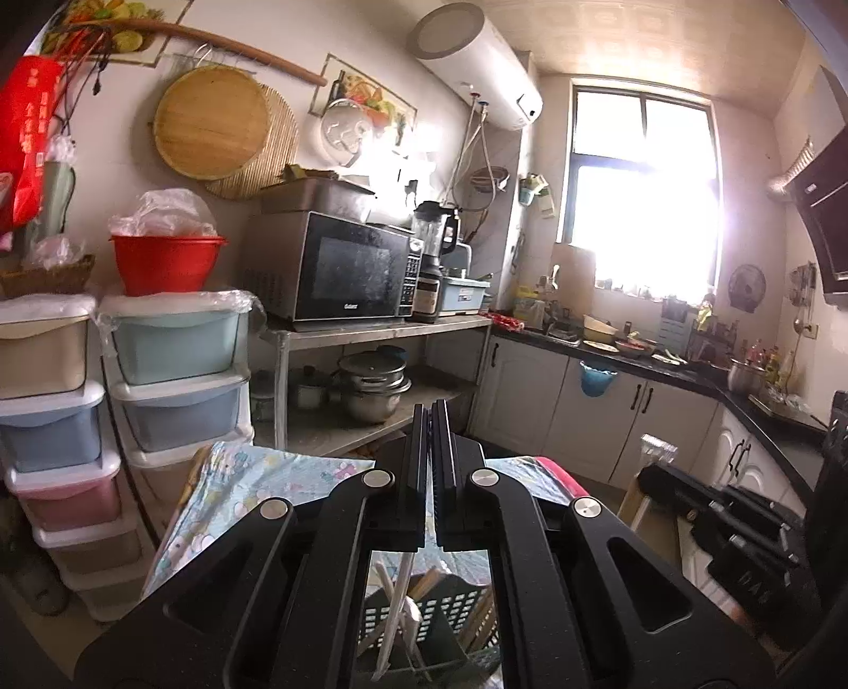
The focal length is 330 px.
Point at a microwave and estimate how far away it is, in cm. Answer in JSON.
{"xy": [310, 266], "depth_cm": 70.6}
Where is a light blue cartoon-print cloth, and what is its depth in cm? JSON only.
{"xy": [239, 475], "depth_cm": 48.2}
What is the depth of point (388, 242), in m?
0.912
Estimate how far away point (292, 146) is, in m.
0.874
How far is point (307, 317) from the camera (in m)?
0.735
